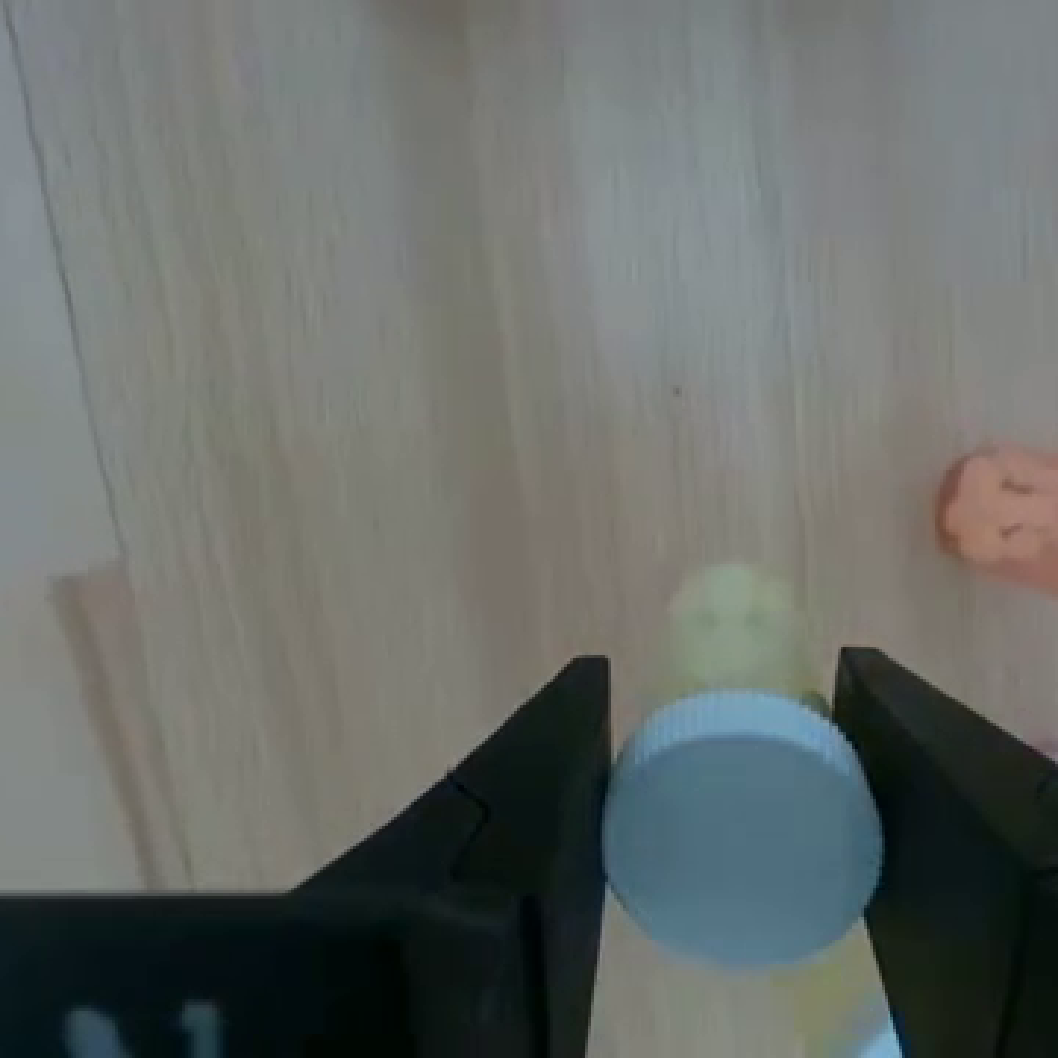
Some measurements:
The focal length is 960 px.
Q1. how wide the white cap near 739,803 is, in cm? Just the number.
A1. 2.4

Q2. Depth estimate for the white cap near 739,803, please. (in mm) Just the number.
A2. 84

